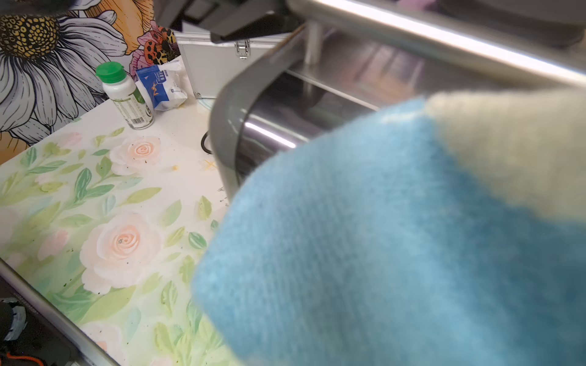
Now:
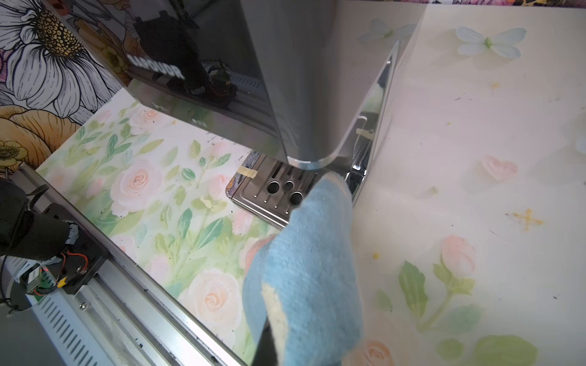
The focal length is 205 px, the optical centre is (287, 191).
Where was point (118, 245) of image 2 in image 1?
[95, 340]
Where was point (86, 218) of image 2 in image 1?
[39, 293]
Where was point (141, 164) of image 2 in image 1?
[129, 218]
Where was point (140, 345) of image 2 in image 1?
out of view
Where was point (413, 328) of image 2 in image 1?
out of view
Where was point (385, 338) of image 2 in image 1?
out of view
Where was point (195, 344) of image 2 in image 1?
out of view
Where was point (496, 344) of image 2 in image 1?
out of view
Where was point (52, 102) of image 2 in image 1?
out of view
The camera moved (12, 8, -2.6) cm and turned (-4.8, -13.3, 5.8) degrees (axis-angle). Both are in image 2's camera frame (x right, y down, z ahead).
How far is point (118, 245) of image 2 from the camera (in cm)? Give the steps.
Match in image 1: (95, 340)
Lens distortion: small, but non-square pixels can throw off triangulation
Estimated depth ≈ 32.6 cm
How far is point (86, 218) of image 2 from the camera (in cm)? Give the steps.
Match in image 1: (39, 293)
Lens distortion: small, but non-square pixels can throw off triangulation
Estimated depth ≈ 36.7 cm
